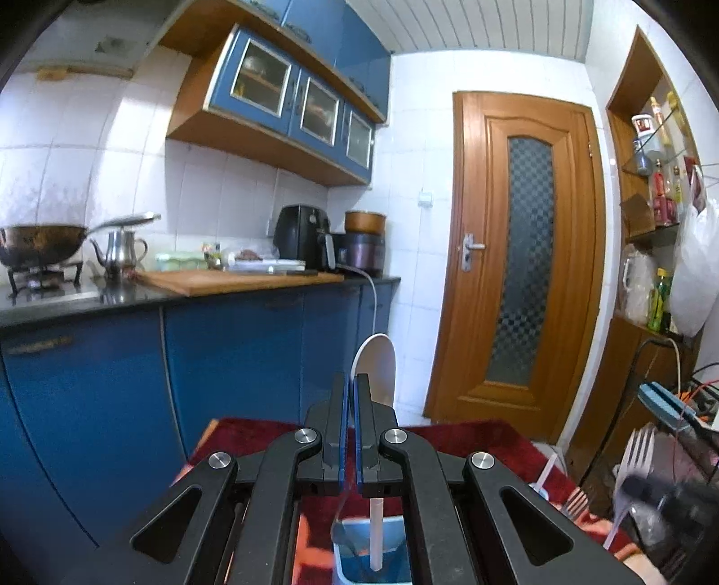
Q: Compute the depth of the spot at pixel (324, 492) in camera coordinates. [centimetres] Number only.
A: 6.4
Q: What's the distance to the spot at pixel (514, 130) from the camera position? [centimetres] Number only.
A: 103.6
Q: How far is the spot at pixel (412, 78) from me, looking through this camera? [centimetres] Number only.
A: 127.9
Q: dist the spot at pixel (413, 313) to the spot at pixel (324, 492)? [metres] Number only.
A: 1.484
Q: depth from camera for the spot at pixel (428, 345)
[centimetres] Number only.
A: 149.2
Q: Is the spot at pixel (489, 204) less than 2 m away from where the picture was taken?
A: Yes
